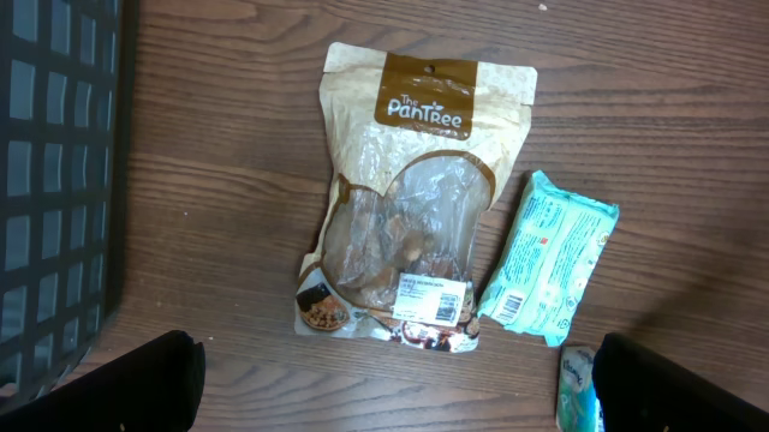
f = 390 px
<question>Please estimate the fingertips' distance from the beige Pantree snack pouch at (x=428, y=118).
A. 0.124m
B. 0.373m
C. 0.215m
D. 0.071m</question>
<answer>C</answer>
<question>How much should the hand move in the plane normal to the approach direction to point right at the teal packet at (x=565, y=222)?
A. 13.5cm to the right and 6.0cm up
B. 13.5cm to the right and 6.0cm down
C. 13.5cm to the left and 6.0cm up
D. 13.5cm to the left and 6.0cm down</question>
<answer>B</answer>
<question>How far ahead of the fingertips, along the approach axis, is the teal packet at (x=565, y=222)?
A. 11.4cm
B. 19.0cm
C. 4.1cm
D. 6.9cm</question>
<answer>B</answer>
